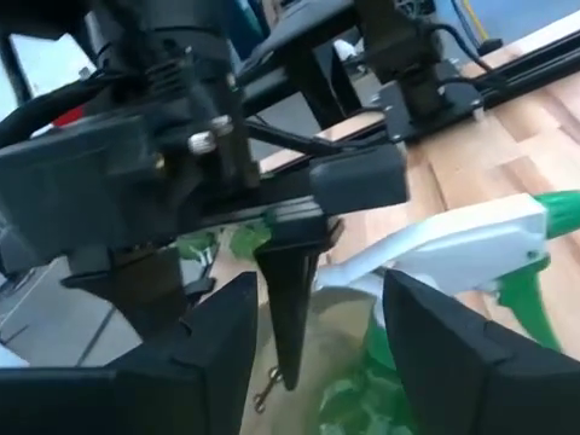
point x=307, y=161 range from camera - 64.3 cm.
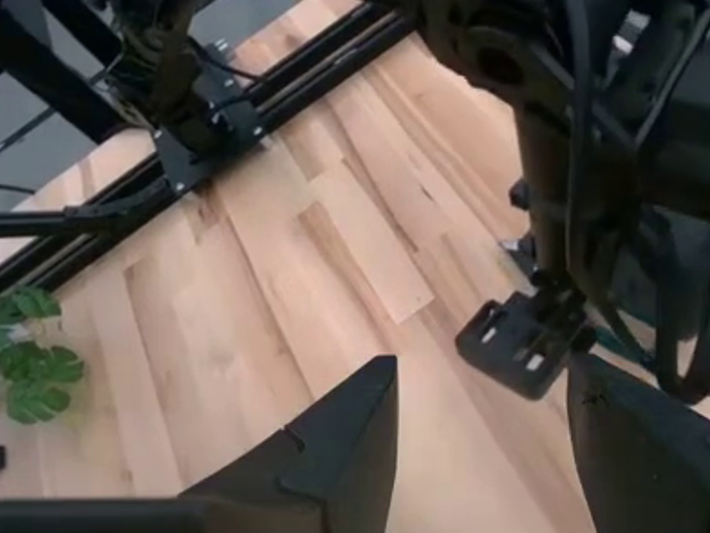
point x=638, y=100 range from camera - 19.9 cm.
